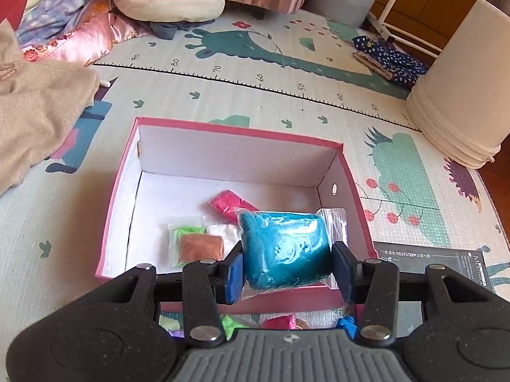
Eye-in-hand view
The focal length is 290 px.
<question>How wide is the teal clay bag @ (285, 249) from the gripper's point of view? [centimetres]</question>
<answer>That'd be about 4.1 cm.</answer>
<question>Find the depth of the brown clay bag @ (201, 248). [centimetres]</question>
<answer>Estimated at 32.0 cm.</answer>
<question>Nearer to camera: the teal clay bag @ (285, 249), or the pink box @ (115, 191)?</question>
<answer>The teal clay bag is nearer the lens.</answer>
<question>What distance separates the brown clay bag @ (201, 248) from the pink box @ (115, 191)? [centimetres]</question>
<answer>About 11.8 cm.</answer>
